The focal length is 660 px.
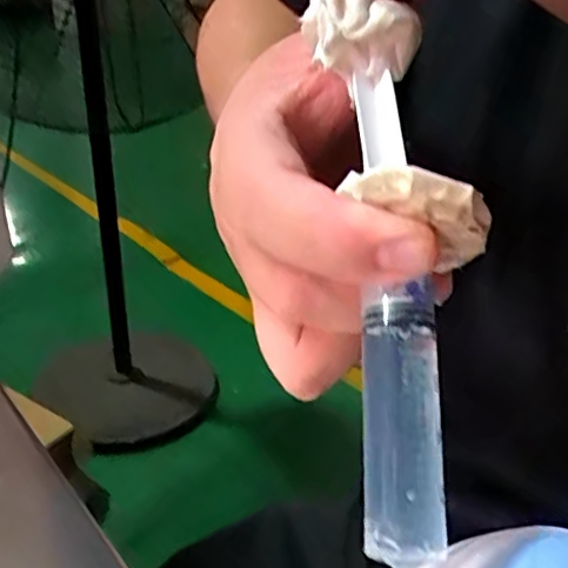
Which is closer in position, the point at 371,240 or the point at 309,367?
the point at 371,240

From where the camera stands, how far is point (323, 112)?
18.7 cm

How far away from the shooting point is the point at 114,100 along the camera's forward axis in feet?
3.813

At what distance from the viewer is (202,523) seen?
58.72 inches

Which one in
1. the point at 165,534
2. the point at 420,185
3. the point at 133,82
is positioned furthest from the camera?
the point at 165,534

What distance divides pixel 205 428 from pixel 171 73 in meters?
0.806

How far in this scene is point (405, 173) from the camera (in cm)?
13.4

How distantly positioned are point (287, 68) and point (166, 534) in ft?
4.678

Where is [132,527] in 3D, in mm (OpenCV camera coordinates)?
(-321, 515, 1402)

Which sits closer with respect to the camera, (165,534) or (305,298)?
(305,298)

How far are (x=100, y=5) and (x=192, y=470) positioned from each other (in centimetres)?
99.3

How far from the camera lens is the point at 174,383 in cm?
182.3

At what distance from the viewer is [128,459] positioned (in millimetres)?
1447

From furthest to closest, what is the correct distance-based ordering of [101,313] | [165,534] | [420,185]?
[101,313], [165,534], [420,185]

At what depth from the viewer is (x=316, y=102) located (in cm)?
18.6

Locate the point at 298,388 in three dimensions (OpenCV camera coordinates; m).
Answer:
(0.004, 0.029, 0.183)

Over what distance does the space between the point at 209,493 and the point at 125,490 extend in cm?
20.7

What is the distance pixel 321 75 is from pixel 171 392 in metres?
1.696

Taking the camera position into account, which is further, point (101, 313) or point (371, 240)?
point (101, 313)

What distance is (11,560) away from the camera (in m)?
0.265

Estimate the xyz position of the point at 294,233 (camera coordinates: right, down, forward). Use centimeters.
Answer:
(0.2, -1.1, 14.1)

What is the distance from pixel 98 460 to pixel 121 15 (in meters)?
0.901

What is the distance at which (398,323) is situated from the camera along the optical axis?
0.146m
